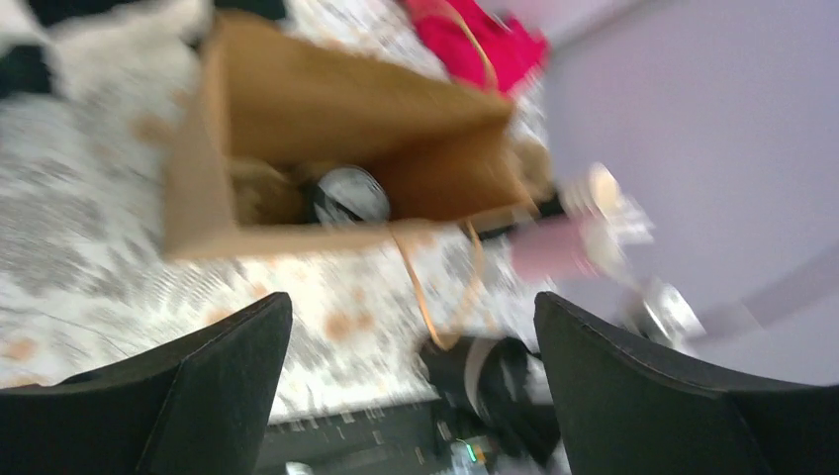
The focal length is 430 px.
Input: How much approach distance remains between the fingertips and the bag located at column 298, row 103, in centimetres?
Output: 23.1 cm
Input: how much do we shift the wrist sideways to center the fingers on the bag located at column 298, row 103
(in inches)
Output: left 3.9 in
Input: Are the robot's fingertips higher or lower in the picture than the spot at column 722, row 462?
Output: higher
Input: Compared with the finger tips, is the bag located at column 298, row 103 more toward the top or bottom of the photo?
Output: top
